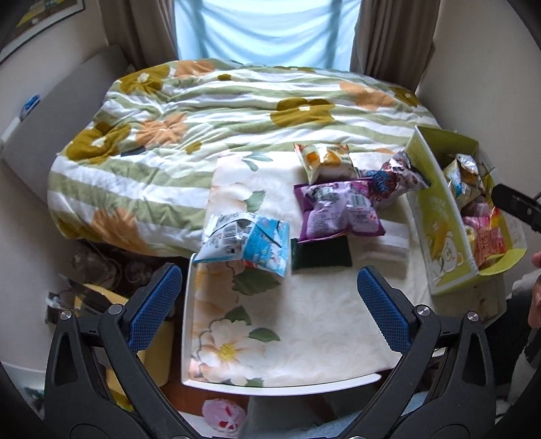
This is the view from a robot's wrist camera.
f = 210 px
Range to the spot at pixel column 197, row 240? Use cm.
Roughly 61.5 centimeters.
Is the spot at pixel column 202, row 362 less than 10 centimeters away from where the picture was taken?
No.
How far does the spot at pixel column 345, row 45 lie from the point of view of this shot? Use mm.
Roughly 1077 millimeters.
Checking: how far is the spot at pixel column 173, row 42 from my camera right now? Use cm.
Roughly 94.8 centimeters.
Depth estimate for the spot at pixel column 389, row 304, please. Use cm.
Roughly 7.4 centimeters.
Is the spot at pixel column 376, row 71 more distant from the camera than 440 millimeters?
Yes.
